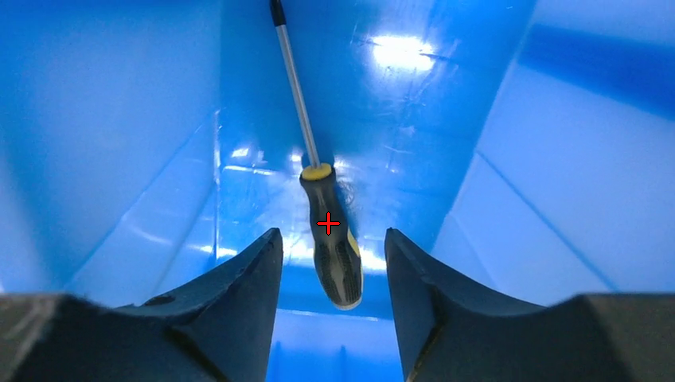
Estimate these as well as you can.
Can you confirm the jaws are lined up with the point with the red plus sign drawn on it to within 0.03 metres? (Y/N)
Y
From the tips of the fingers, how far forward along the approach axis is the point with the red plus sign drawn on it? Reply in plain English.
About 0.019 metres, forward only.
